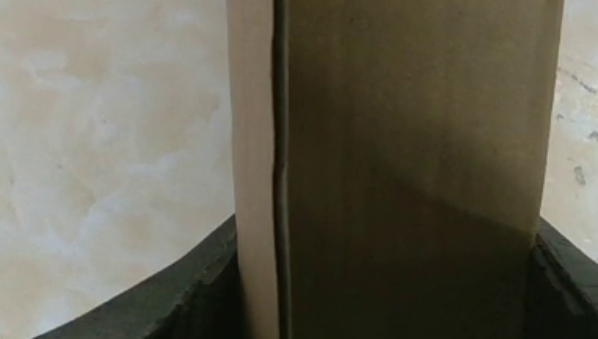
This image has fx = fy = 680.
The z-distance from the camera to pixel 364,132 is 10.1 centimetres.
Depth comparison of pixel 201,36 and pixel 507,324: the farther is pixel 201,36.
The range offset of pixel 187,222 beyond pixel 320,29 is 14.0 centimetres.
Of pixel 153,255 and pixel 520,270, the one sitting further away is pixel 153,255.
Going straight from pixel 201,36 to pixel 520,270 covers 13.4 centimetres.
